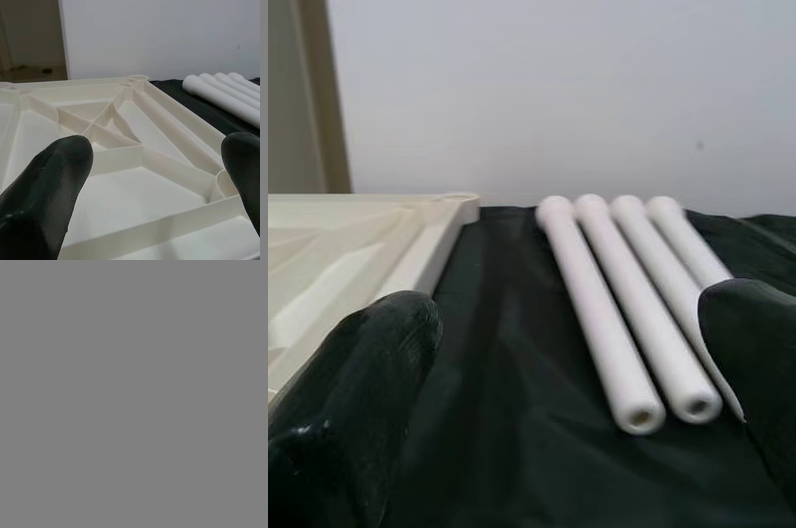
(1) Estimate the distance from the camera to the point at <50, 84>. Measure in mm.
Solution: 495 mm
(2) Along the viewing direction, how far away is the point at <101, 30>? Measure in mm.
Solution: 538 mm
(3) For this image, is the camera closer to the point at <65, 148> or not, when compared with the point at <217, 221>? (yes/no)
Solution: yes
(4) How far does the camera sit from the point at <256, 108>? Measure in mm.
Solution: 427 mm
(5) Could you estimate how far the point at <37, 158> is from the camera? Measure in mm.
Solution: 75 mm
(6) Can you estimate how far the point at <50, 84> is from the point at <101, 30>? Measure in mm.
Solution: 183 mm
